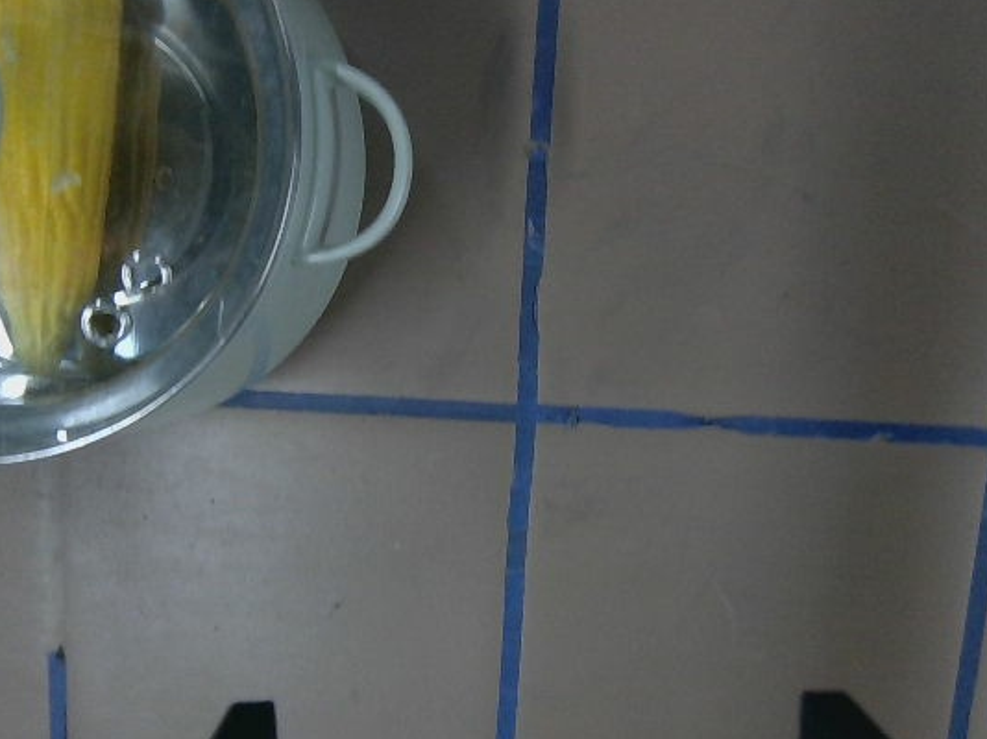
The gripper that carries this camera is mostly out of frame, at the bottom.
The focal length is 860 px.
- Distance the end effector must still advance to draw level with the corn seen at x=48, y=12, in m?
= 0.188
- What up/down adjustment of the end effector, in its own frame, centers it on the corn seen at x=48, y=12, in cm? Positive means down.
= -18.8
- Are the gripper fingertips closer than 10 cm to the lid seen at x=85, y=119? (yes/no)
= No.
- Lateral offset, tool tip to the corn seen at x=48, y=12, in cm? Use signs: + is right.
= -17.3
